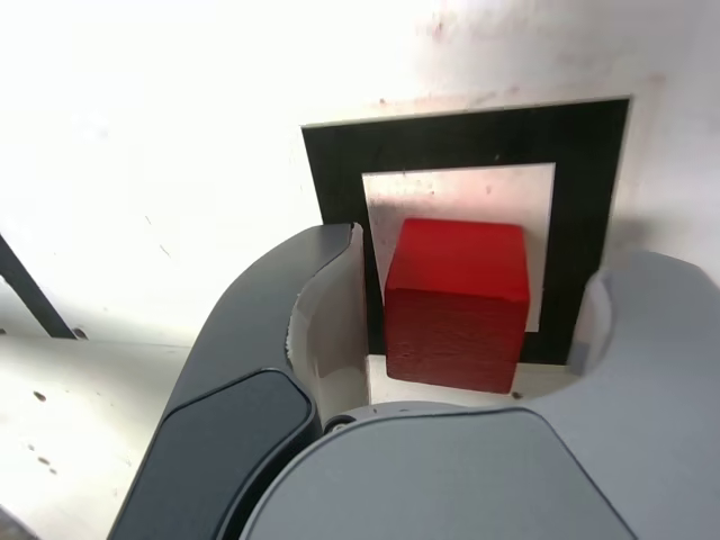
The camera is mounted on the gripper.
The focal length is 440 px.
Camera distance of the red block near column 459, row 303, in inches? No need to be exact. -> 5 inches
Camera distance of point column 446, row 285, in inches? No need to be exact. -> 5 inches
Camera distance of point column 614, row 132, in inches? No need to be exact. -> 5 inches
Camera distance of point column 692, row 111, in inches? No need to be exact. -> 5 inches
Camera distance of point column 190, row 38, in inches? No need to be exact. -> 5 inches
